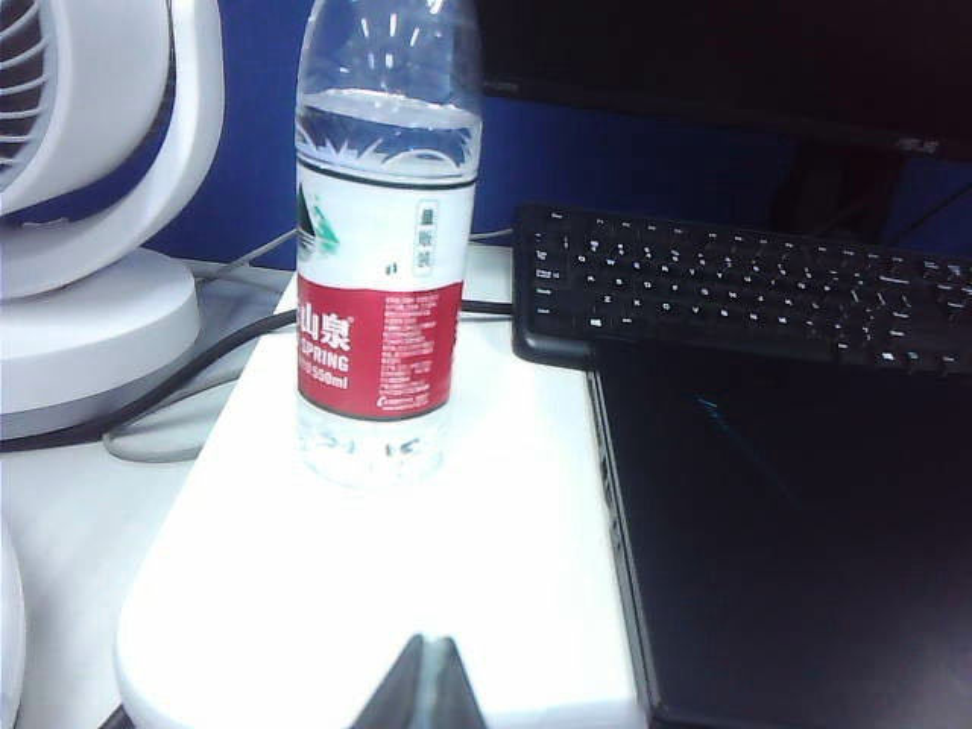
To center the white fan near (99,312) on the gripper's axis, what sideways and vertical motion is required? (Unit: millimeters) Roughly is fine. 214 millimeters to the left, then 80 millimeters down.
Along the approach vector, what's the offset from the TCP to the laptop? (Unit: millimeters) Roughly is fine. Approx. 164 millimeters.
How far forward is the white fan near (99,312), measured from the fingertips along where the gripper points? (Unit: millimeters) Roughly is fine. Approx. 283 millimeters.
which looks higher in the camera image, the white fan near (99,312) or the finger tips The white fan near (99,312).
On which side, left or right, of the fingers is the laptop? Right.
